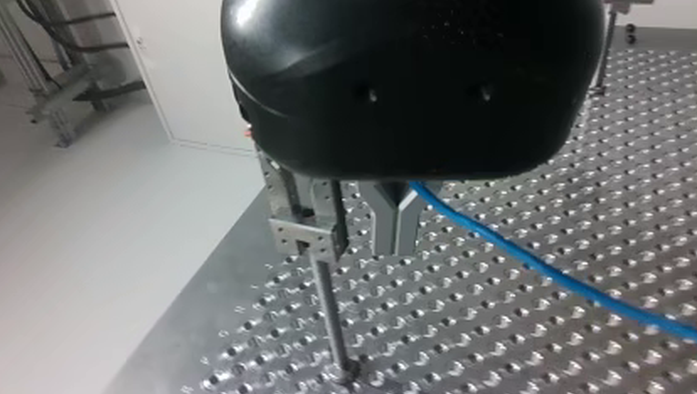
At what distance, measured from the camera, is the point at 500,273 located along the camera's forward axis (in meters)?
0.341

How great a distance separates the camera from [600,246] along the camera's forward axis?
13.76 inches

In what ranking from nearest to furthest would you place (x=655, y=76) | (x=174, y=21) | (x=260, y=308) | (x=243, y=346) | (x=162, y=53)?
(x=243, y=346), (x=260, y=308), (x=655, y=76), (x=174, y=21), (x=162, y=53)

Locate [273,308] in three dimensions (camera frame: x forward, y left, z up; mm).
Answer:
(340, 50, -75)

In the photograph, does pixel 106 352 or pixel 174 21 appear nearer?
pixel 106 352

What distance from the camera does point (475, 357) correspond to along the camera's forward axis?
0.296 m

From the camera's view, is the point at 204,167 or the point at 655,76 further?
the point at 204,167

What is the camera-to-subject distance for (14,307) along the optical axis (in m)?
1.329

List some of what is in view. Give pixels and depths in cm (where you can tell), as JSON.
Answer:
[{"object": "post", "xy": [329, 317], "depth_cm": 26.2}, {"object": "blue cable", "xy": [531, 256]}]

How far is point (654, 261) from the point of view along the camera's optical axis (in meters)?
0.334

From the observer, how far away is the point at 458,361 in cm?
29.4

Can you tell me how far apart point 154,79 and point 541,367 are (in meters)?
1.627

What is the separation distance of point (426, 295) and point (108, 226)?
1428 millimetres

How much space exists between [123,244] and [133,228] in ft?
0.233

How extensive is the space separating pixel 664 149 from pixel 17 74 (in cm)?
260.4

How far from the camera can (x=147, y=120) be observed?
6.536 feet

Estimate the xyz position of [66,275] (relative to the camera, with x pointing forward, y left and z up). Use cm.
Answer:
(140.0, 76.6, -21.3)

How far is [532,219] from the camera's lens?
0.377 meters
